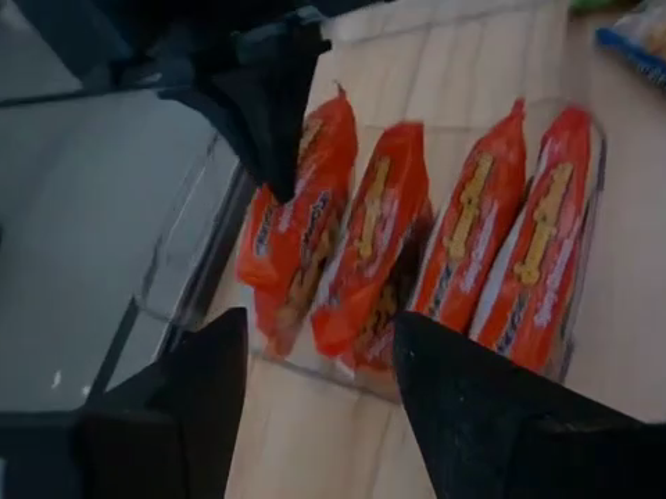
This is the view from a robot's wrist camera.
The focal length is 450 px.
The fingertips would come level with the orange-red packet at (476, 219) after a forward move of 10.7 cm.
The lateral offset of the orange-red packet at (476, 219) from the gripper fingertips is 7.8 cm to the right.
